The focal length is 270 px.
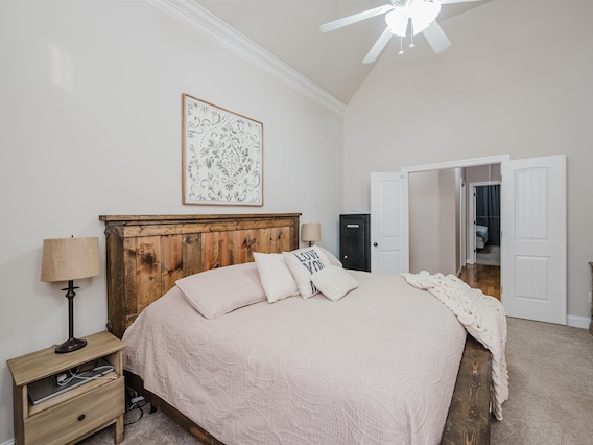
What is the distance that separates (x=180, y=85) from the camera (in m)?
2.41

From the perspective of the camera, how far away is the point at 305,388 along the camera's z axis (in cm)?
110

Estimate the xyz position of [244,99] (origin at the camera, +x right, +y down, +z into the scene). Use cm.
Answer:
(-55, -132, 297)

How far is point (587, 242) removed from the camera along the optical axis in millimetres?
2982

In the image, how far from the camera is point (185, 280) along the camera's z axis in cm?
194

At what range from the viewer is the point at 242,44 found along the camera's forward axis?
2.87 m

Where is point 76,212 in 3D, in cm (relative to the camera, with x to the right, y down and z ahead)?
(-144, -7, 188)

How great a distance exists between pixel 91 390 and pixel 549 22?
555 centimetres

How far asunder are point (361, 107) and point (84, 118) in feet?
12.6

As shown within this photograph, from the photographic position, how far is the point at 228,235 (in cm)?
264

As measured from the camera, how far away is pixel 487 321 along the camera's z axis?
1668mm

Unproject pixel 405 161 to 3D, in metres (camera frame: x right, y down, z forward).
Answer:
(1.71, -0.95, 4.16)

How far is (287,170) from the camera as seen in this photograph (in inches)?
139

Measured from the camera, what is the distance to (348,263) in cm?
418

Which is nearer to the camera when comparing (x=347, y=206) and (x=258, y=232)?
(x=258, y=232)

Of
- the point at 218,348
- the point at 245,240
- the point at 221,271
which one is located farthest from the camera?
the point at 245,240

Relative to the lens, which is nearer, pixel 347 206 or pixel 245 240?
pixel 245 240

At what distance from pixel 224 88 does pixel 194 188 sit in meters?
1.09

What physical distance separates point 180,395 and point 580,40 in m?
5.17

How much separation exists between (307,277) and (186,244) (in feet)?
3.42

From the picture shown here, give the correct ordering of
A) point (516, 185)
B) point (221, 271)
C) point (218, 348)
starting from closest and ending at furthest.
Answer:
point (218, 348) → point (221, 271) → point (516, 185)

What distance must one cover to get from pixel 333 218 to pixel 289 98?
191 cm

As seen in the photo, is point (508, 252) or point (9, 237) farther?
point (508, 252)
